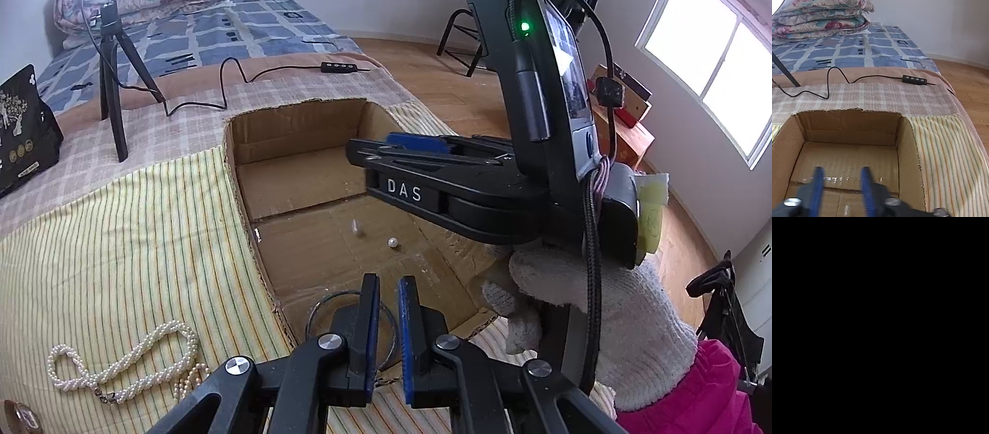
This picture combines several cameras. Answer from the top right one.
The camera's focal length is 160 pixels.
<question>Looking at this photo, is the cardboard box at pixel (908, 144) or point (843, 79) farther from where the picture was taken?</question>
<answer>Point (843, 79)</answer>
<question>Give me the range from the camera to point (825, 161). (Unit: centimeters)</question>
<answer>21.5 centimeters</answer>
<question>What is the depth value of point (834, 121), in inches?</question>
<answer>8.9 inches</answer>
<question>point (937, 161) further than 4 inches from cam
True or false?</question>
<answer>True</answer>
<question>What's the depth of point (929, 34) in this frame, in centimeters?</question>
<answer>142.5 centimeters</answer>
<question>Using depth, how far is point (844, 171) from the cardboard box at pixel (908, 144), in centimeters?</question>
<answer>9.5 centimeters</answer>
